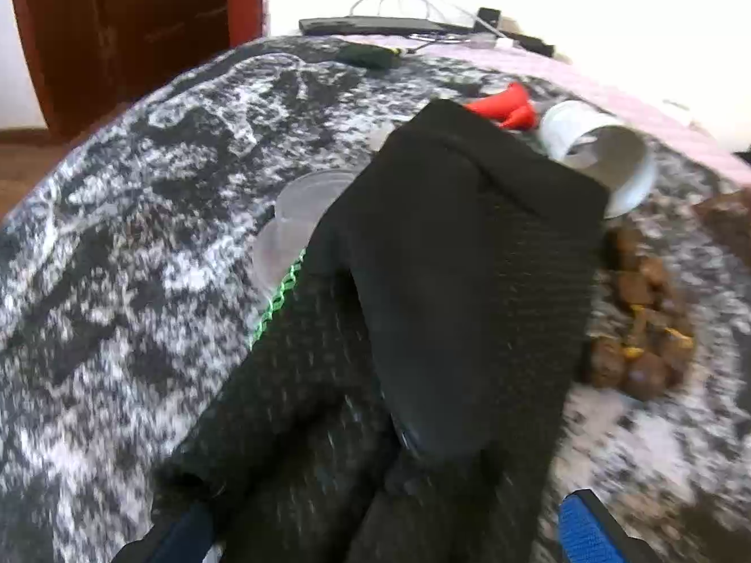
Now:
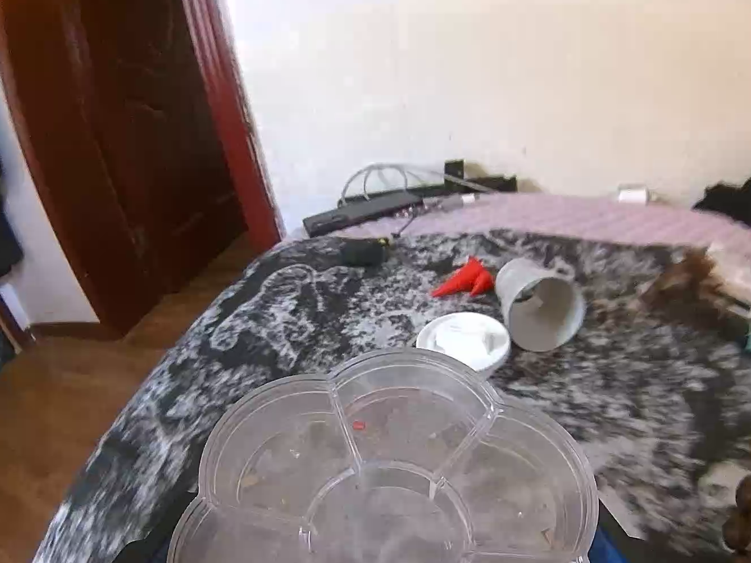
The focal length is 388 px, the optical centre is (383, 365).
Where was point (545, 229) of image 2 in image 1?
[589, 98]
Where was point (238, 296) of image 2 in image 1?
[199, 77]
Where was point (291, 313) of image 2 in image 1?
[261, 95]
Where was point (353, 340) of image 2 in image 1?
[339, 134]
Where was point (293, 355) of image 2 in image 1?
[253, 140]
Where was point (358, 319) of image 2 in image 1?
[349, 114]
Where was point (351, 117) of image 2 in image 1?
out of view
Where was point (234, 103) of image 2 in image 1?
out of view
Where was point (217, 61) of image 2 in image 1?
out of view
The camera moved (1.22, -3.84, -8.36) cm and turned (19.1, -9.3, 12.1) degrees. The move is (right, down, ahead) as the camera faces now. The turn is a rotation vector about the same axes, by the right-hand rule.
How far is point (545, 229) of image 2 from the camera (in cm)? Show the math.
In image 1: (589, 98)
Lens distortion: too large to triangulate
Depth by eye ≈ 37.8 cm
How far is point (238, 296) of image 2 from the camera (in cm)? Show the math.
In image 1: (199, 77)
Lens distortion: too large to triangulate
Depth by eye ≈ 38.7 cm
